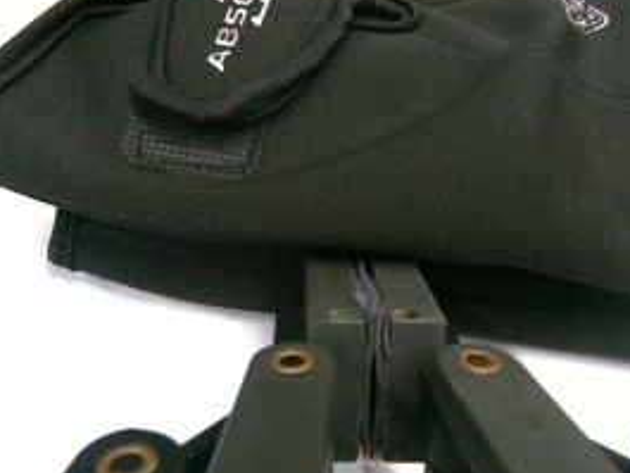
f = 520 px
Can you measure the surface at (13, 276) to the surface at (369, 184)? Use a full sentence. The estimated distance from the surface at (369, 184) to the surface at (13, 276) is 9.0 centimetres.
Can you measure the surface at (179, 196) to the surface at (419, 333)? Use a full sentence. The estimated distance from the surface at (419, 333) to the surface at (179, 196) is 4.6 centimetres.
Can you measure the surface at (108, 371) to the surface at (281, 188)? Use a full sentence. The estimated distance from the surface at (281, 188) to the surface at (108, 371) is 5.8 centimetres.
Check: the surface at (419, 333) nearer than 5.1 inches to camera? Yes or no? Yes
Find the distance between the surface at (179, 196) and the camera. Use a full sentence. The surface at (179, 196) has a depth from the camera of 8.9 centimetres.
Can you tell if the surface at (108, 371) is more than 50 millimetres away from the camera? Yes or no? Yes
